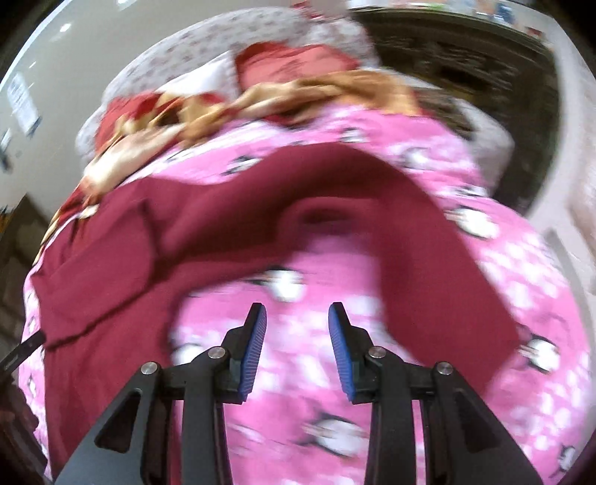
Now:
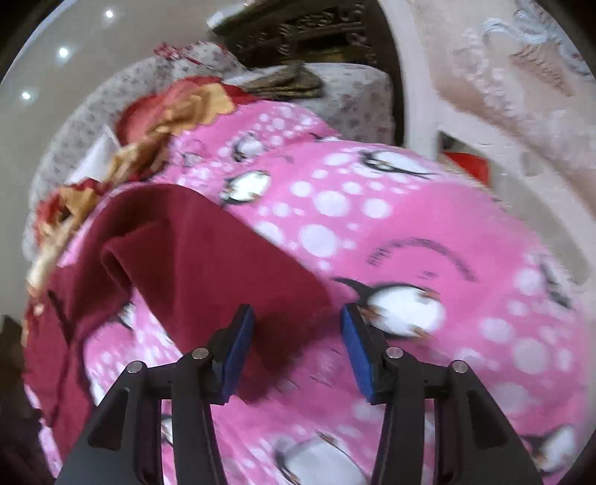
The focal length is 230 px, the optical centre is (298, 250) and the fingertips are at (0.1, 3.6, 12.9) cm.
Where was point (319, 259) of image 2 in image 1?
[516, 308]
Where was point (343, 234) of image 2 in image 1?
[534, 298]
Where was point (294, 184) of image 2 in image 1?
[510, 244]
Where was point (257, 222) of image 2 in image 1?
[482, 259]
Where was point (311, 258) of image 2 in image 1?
[514, 306]
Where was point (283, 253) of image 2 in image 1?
[494, 292]
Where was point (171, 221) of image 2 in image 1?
[396, 211]
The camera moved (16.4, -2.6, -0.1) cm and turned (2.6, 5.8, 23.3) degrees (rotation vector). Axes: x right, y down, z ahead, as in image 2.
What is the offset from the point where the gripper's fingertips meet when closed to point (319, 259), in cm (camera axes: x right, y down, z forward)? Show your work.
Same point in image 1: (516, 308)
Lens distortion: too large to triangulate
Depth by eye ~ 13.9 cm
Right of the camera = (x - centre x) * depth / focal length = (319 - 298) * 13.9 / 230 = 1.3 cm
Down from the camera = (y - centre y) * depth / focal length = (259 - 250) * 13.9 / 230 = 0.5 cm
From the fingertips = (right, down, depth) - fingertips = (1.3, 0.5, 13.9) - (0.1, 3.6, 12.9) = (1.2, -3.1, 1.0) cm
Between the fingers? no
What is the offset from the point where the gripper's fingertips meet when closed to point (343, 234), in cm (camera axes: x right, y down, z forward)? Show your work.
Same point in image 1: (534, 298)
Lens distortion: too large to triangulate
Depth by eye ~ 13.6 cm
Right of the camera = (x - centre x) * depth / focal length = (343 - 298) * 13.6 / 230 = 2.7 cm
Down from the camera = (y - centre y) * depth / focal length = (234 - 250) * 13.6 / 230 = -0.9 cm
From the fingertips = (right, down, depth) - fingertips = (2.7, -0.9, 13.6) - (0.1, 3.6, 12.9) = (2.6, -4.5, 0.7) cm
Between the fingers? no
